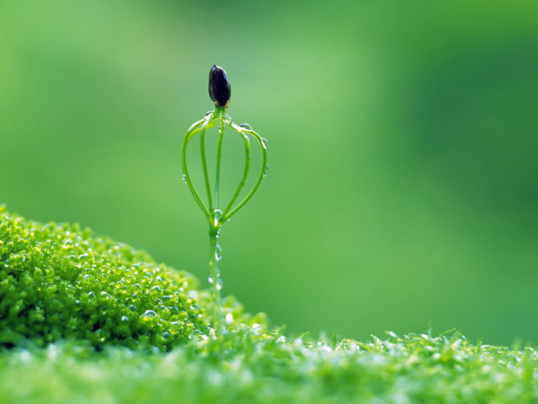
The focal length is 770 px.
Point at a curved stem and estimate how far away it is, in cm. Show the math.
Pixel: (184, 162)
Edges: (191, 125), (208, 219)
Size in the image = sqrt((208 - 191)^2 + (219 - 125)^2) = 96 px
Physical size ≈ 1.2 cm
Distance = focal length * physical size / size in the image = 770 * 1.2 / 96 = 9.6 cm
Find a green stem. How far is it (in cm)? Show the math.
Pixel: (215, 278)
Edges: (212, 226), (218, 335)
Size in the image = sqrt((218 - 212)^2 + (335 - 226)^2) = 109 px
Physical size ≈ 1.4 cm
Distance = focal length * physical size / size in the image = 770 * 1.4 / 109 = 9.9 cm
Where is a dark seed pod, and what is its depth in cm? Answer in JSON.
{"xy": [219, 86], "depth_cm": 9.7}
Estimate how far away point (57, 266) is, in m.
0.10
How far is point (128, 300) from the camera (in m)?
0.10
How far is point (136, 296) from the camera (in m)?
0.10
